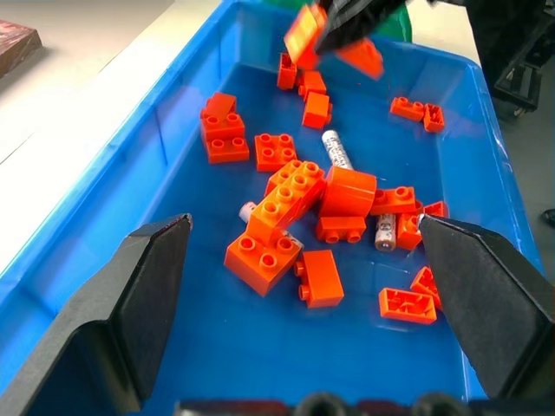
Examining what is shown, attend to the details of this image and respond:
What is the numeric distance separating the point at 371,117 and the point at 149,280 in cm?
28.4

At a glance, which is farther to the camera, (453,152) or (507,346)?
(453,152)

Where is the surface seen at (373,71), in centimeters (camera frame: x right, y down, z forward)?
(7.0, -10.2, 25.1)

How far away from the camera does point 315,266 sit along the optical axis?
195mm

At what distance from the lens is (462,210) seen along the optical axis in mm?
235

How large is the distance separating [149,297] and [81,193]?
0.328 feet

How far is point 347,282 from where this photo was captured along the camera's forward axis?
207mm

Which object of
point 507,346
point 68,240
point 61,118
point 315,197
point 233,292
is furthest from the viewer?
point 61,118

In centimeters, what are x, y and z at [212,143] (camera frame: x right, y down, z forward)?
(-4.6, -4.7, 24.2)

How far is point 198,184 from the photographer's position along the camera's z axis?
233 mm

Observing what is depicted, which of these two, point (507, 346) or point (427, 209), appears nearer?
point (507, 346)

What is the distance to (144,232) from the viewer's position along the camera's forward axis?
80 millimetres

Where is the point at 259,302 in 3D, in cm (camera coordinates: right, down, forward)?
(-1.0, 5.2, 19.1)

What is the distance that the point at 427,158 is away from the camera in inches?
11.39

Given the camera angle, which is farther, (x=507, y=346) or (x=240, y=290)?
(x=240, y=290)

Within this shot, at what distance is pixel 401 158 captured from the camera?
28.4cm

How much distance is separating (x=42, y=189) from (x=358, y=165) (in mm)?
218

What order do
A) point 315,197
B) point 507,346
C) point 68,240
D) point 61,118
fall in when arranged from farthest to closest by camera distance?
point 61,118 > point 315,197 > point 68,240 > point 507,346

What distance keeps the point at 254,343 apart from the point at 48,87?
0.254 m

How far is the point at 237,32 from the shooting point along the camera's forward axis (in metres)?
0.306

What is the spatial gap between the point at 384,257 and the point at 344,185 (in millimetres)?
54

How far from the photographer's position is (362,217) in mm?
222

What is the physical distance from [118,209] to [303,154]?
0.464ft
